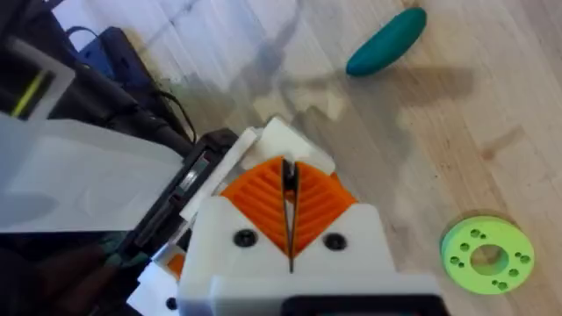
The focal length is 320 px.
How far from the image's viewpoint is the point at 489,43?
12.71 inches

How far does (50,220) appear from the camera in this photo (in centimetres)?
14.5

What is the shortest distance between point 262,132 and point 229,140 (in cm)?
2.2

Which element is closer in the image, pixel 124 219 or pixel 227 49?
pixel 124 219

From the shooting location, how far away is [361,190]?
37.6 centimetres

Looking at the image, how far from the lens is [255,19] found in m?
0.36

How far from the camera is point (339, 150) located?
14.61 inches

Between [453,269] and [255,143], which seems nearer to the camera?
[255,143]

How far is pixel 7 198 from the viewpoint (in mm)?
125

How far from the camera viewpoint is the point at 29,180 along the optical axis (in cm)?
12.7

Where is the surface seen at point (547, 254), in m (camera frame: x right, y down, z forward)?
(0.290, 0.112, 0.355)

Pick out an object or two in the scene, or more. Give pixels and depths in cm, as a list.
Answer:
- black holder (198, 171): 19.3 cm
- dark green vegetable (389, 41): 31.2 cm

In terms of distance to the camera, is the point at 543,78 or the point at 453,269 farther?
the point at 453,269

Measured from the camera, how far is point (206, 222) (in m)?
0.14

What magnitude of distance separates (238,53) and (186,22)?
71 mm

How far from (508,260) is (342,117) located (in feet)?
0.78

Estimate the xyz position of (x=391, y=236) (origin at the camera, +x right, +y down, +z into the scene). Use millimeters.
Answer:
(126, 99, 381)

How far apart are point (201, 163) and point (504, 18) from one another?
325mm
